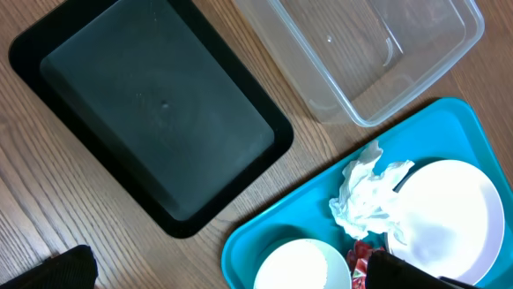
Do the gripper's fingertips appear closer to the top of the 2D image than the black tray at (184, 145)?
no
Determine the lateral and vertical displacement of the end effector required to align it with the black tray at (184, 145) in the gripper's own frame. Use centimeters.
5.8cm to the left, 6.6cm down
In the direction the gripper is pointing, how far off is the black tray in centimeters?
25.1cm
